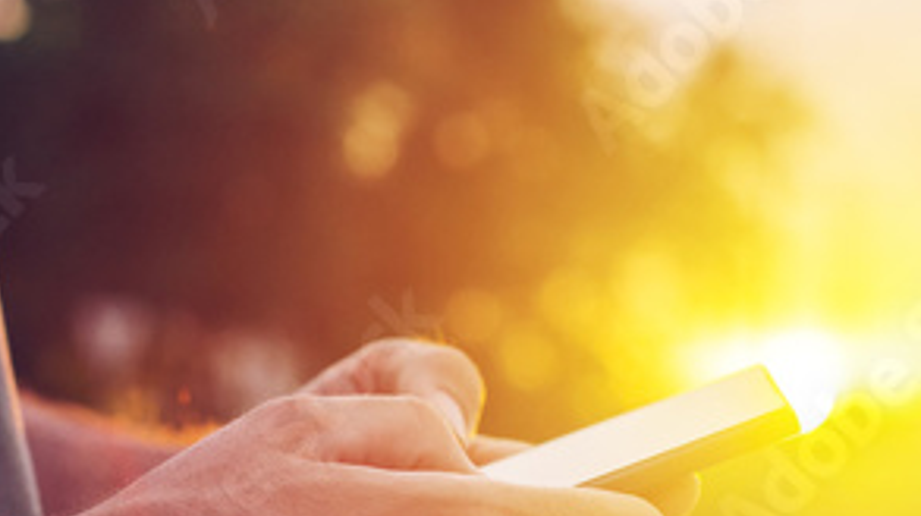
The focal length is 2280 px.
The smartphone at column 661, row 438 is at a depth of 559 mm.
